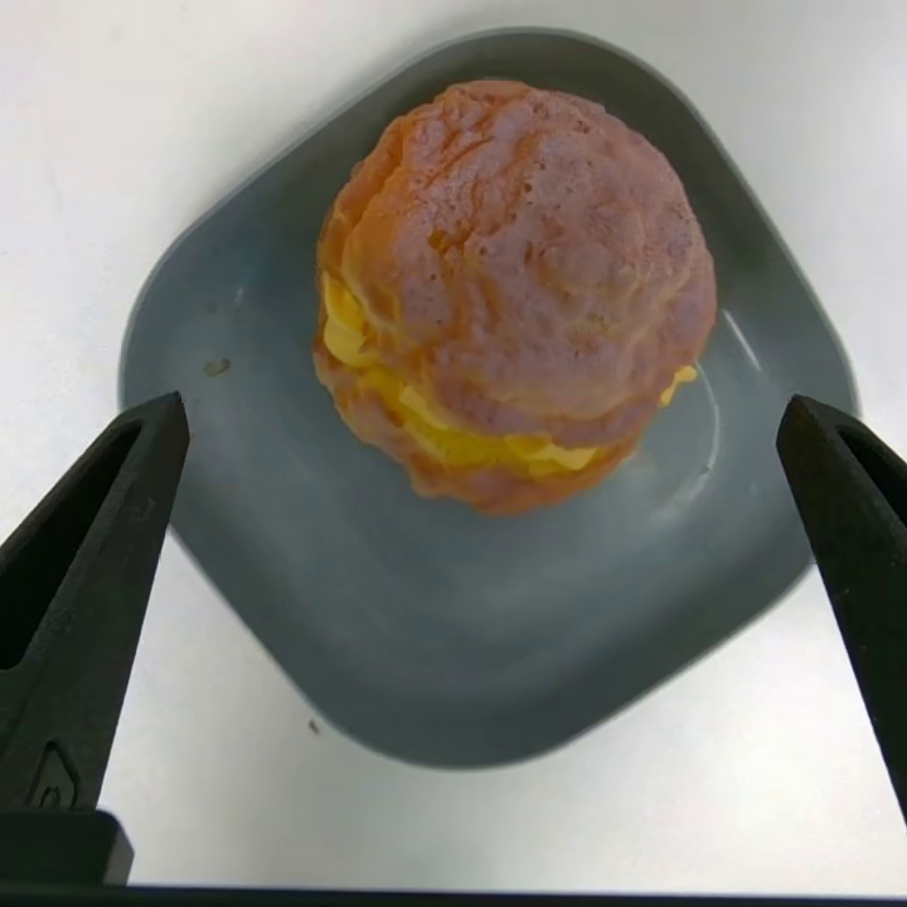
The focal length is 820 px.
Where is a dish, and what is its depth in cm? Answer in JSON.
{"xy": [480, 669], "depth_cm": 20.2}
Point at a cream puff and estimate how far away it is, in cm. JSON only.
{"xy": [515, 292], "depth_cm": 13.4}
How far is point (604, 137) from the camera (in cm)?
13.5
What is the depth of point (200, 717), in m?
0.20
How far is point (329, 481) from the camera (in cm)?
19.2
